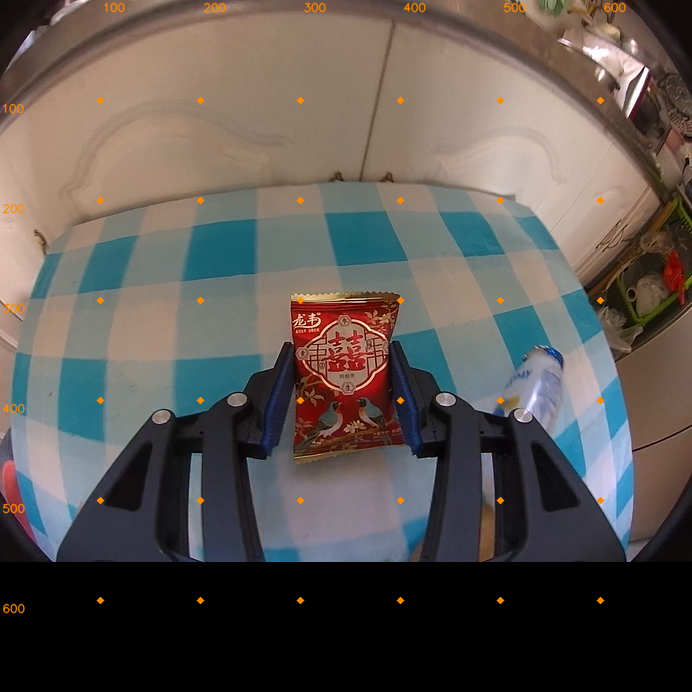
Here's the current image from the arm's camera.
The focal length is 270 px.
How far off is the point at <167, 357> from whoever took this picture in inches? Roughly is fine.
5 inches from the camera.

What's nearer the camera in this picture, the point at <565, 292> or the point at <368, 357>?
The point at <368, 357> is nearer.

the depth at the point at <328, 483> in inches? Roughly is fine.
The camera is 4 inches from the point at <328, 483>.

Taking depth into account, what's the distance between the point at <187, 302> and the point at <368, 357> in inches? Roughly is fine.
~5 inches

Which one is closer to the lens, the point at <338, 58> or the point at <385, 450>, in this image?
The point at <385, 450>, by the look of it.

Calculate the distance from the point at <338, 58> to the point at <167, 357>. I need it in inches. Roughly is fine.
~9 inches

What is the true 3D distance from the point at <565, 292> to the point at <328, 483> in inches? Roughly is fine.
Just about 11 inches.

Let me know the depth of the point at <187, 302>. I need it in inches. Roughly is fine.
6 inches from the camera.

